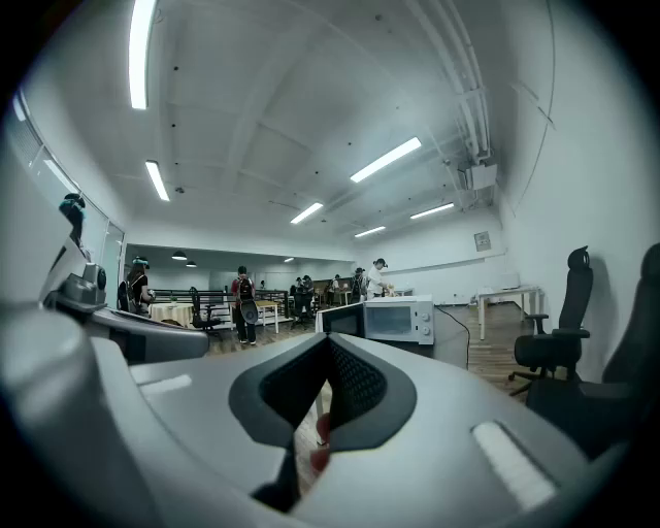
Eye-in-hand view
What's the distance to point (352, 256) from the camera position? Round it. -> 6.2 meters
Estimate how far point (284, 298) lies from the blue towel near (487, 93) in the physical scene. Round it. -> Not in view
